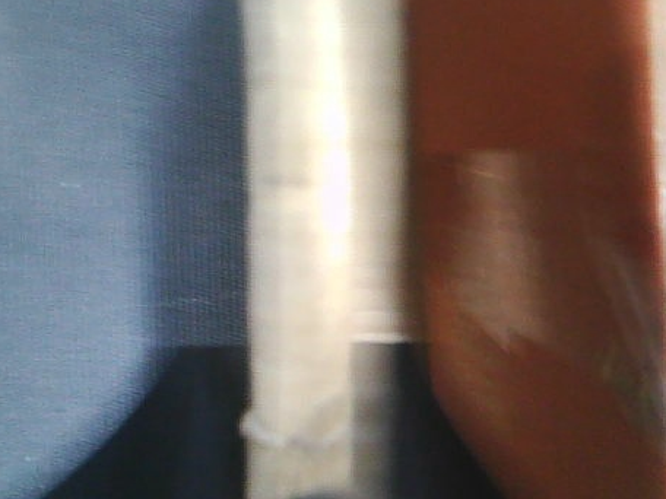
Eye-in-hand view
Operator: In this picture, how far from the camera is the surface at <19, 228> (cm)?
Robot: Approx. 22.0 centimetres
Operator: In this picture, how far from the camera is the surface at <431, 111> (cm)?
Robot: Approx. 15.8 centimetres
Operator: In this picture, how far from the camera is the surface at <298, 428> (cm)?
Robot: Approx. 8.7 centimetres
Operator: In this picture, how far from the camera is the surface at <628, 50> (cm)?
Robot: Approx. 8.2 centimetres
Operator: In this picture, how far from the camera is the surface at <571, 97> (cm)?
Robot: Approx. 9.7 centimetres
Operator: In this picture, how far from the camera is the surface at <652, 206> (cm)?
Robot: Approx. 8.1 centimetres
